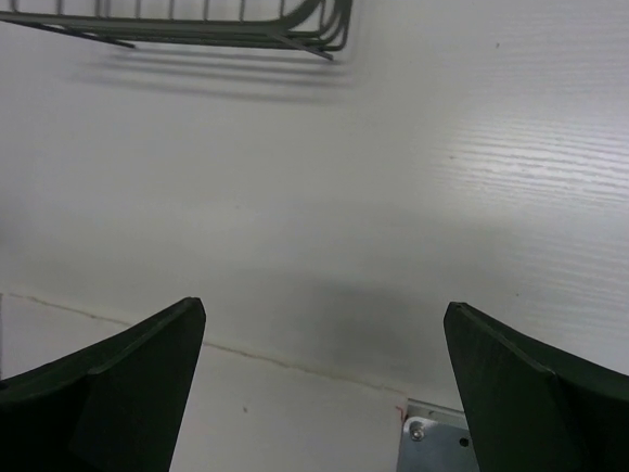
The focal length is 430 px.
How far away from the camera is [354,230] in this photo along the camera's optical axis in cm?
29.7

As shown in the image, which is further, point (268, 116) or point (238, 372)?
point (238, 372)

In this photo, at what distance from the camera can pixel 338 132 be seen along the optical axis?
297 millimetres

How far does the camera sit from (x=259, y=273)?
12.89 inches

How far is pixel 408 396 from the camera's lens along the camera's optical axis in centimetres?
29.1

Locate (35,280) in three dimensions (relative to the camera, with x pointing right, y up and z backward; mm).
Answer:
(-274, -44, -422)

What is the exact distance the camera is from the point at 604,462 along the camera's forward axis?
0.202 feet

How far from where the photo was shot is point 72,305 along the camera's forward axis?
0.406 metres

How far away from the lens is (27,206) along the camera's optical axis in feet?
1.371

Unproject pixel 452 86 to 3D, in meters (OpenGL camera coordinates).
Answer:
(0.087, 0.094, -0.266)

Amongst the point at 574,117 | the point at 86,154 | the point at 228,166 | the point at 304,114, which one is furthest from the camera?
the point at 86,154

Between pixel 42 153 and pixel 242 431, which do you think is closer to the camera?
pixel 242 431

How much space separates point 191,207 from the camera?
1.137 feet

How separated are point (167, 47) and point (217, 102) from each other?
66mm

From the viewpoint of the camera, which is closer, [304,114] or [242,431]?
[304,114]

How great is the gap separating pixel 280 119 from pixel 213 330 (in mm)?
175

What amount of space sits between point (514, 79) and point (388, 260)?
0.136 metres

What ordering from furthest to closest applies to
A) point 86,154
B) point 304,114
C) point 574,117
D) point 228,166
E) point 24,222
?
point 24,222 > point 86,154 > point 228,166 > point 304,114 > point 574,117

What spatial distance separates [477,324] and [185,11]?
0.329 meters

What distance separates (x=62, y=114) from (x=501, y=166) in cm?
37.3

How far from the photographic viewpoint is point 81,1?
1.226ft

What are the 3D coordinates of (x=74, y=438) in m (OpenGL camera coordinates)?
(-0.042, -0.035, -0.074)

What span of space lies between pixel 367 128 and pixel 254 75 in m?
0.096
